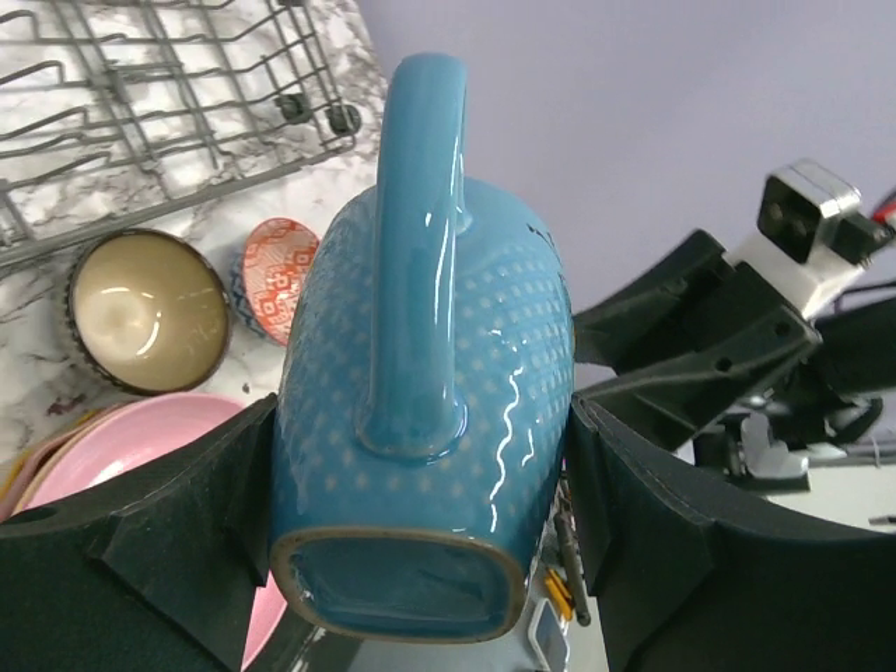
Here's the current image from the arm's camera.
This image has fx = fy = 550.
How much is the width of the blue mug at x=427, y=384? Spell it out. -> Seven centimetres.
Work out how far the blue mug at x=427, y=384 is from the red-patterned bowl at x=272, y=266. Spell it out. -> Forty-six centimetres.
How long is it, the blue mug at x=427, y=384? Spell it out. -> Ten centimetres.
Which lies at the greater depth: the blue mug at x=427, y=384 or the red-patterned bowl at x=272, y=266? -> The red-patterned bowl.
Need depth of the brown bowl at x=144, y=300 from the camera. Spell it out. -> Forty centimetres.
